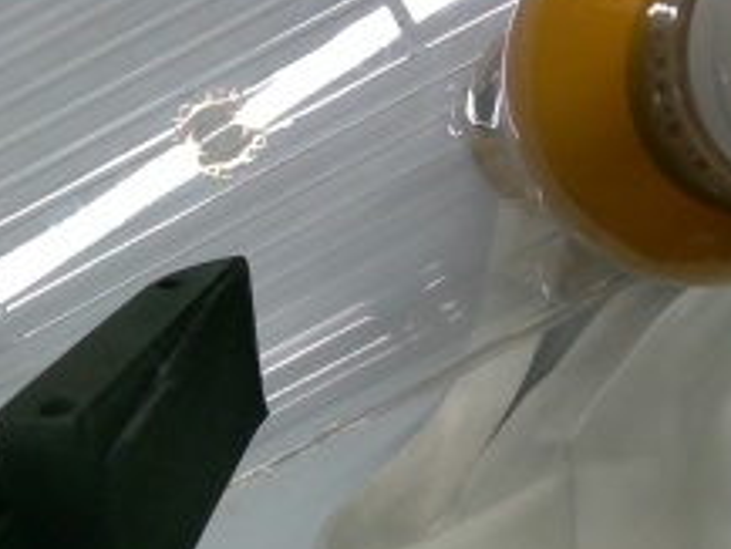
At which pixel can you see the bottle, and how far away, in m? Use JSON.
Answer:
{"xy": [715, 79], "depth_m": 0.067}

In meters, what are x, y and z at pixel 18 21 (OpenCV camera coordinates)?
(-0.098, -0.073, 0.224)

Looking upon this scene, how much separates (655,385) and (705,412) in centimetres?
2.0

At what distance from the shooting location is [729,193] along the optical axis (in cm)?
8.3

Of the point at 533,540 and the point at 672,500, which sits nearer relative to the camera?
the point at 533,540

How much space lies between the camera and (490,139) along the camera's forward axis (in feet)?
0.682

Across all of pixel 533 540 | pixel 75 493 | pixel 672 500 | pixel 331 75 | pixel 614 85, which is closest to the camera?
pixel 75 493

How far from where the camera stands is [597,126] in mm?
93

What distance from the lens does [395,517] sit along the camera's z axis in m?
0.195

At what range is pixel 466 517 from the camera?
5.46 inches

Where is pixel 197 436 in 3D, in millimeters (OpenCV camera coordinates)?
(-18, 18, 84)

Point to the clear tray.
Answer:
(112, 146)

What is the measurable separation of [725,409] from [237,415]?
0.122m

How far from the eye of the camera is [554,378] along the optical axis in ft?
0.608

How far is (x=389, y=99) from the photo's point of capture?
0.220 metres

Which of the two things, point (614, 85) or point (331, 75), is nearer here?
point (614, 85)

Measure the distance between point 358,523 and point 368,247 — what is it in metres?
0.082

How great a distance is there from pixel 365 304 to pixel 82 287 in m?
0.085

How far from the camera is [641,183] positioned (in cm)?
9.3
